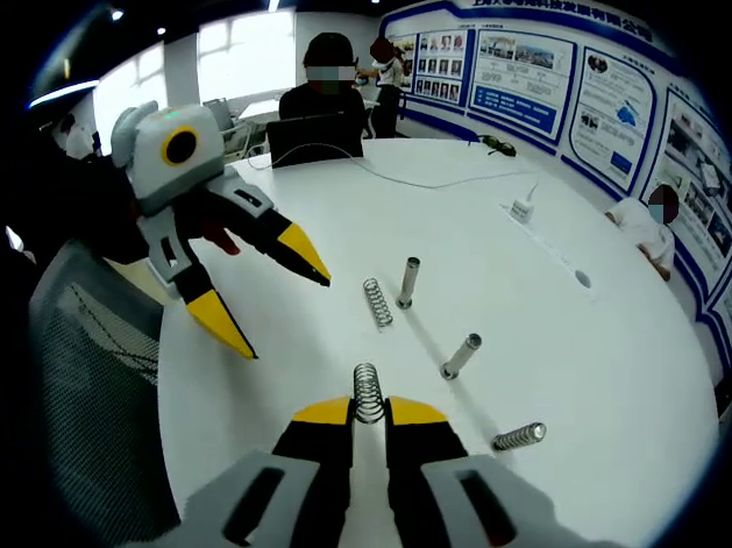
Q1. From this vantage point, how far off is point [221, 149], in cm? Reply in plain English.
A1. The estimated depth of point [221, 149] from the camera is 14.4 cm.

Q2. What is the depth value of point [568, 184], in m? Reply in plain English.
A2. Measured from the camera, point [568, 184] is 1.446 m away.

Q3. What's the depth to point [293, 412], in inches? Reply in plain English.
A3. The estimated depth of point [293, 412] from the camera is 6.6 in.

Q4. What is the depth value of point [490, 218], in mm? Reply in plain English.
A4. Relative to the camera, point [490, 218] sits at a depth of 388 mm.

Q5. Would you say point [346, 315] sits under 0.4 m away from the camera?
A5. yes

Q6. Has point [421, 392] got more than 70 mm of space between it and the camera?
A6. yes

